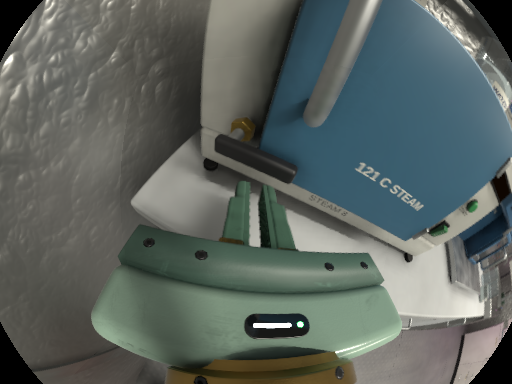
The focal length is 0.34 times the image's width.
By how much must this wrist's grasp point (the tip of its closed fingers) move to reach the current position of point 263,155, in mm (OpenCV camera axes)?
(8, -31, -14)

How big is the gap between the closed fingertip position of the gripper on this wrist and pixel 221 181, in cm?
9.2

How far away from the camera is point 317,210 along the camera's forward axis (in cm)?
23.6

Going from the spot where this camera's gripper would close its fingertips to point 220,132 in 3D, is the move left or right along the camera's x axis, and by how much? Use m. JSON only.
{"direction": "left", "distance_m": 0.040}

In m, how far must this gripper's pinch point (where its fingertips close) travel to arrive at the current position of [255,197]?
0.075

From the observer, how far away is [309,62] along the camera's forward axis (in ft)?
0.262

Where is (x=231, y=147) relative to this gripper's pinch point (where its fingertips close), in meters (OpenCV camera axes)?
(-0.019, -0.038, -0.012)

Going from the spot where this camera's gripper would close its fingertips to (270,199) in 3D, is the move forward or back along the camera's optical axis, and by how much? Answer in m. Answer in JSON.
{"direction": "back", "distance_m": 0.025}

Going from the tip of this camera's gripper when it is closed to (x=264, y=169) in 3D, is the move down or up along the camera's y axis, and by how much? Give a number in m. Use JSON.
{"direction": "up", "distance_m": 0.020}

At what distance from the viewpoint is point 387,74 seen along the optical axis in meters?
0.063

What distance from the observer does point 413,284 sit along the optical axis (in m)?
0.188

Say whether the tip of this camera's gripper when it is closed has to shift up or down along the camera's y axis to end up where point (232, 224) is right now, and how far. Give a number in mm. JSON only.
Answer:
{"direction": "down", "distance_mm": 17}

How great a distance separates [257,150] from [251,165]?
1.4 cm

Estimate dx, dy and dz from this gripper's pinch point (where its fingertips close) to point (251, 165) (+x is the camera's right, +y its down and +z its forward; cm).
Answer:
(-0.2, -2.4, -0.5)

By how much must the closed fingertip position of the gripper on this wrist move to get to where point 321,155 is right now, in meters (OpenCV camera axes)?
(0.054, -0.030, -0.025)

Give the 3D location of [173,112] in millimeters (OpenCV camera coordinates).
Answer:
(-138, -133, 246)

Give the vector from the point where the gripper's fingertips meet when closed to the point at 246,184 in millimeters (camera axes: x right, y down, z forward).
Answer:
(-6, -7, -11)

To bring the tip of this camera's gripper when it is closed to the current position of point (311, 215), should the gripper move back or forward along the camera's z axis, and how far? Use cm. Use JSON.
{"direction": "forward", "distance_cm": 7.7}

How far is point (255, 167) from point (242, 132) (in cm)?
4.0

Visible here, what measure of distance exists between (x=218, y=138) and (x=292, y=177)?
71 mm
